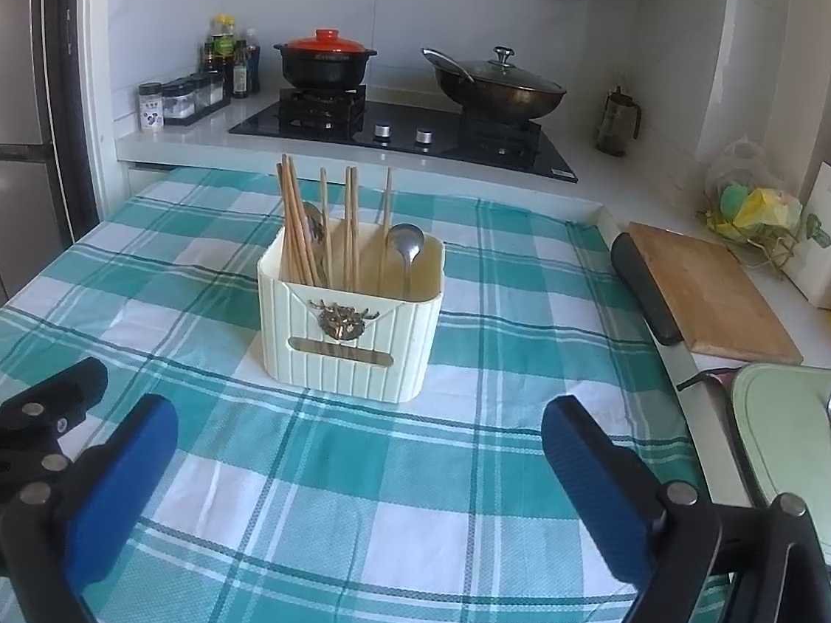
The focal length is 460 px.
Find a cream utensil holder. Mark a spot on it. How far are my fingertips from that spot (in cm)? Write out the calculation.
Where the fingertips would meet: at (361, 388), depth ~ 12.9 cm
Cream utensil holder: at (329, 340), depth ~ 39.7 cm
Ahead = object depth - fingertip depth = 39.7 - 12.9 = 26.8 cm
Right of the fingertips ~ -2.6 cm
Down from the fingertips ~ 3.1 cm
Straight-line distance = sqrt(ahead**2 + right**2 + down**2) = sqrt(26.8**2 + (-2.6)**2 + 3.1**2) = 27.1 cm
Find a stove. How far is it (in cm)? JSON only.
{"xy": [321, 117], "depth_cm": 102.9}
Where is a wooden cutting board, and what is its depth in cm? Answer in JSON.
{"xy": [723, 314], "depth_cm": 44.7}
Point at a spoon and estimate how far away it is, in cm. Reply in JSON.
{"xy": [403, 237], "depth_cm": 45.8}
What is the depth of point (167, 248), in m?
0.633
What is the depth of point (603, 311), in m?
0.573
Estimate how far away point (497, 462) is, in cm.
37.0
